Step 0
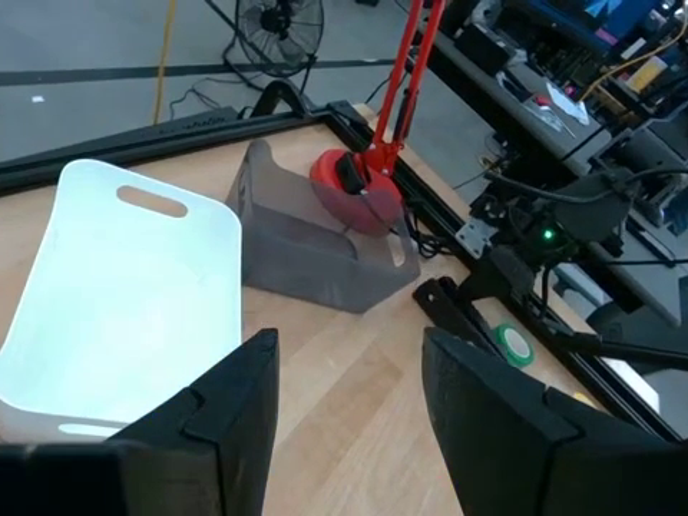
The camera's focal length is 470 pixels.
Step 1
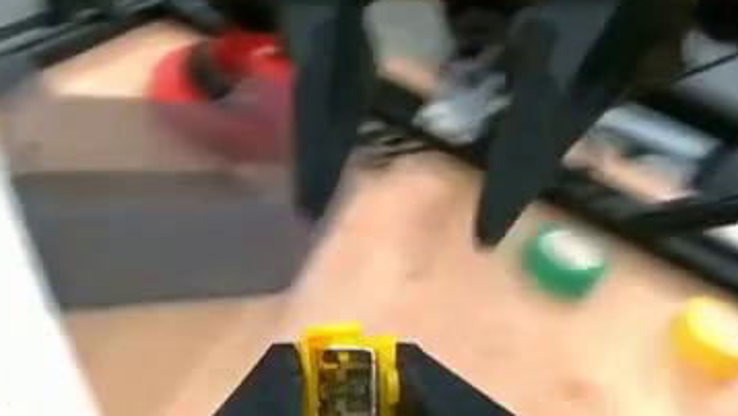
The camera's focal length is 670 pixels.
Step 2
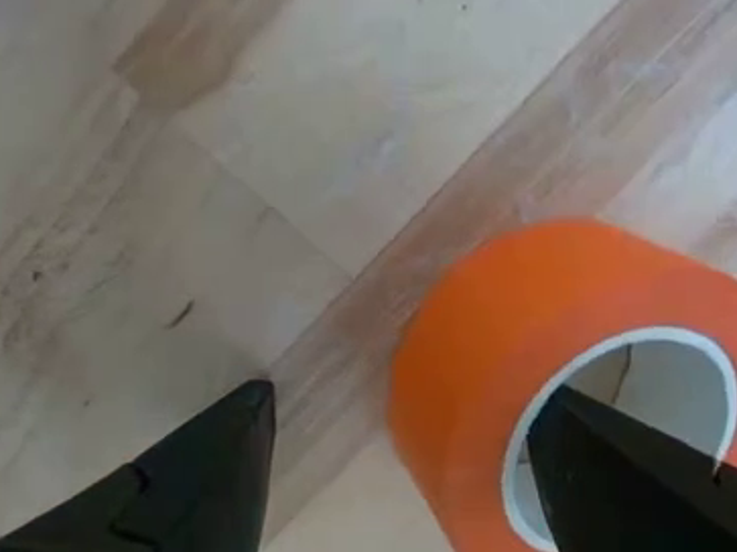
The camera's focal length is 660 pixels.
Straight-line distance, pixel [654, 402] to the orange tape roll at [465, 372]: 4.1 cm.
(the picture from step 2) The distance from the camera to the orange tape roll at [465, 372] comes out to 9.3 cm.
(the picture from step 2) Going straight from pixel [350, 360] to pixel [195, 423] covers 3.0 cm.
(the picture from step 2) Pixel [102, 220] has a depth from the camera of 8.8 cm.
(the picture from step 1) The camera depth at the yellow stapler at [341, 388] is 9.5 cm.
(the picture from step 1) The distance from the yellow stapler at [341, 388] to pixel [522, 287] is 44.2 cm.
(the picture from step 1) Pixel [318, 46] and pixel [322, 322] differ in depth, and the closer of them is pixel [318, 46].
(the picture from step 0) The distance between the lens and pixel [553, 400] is 7.2 cm.
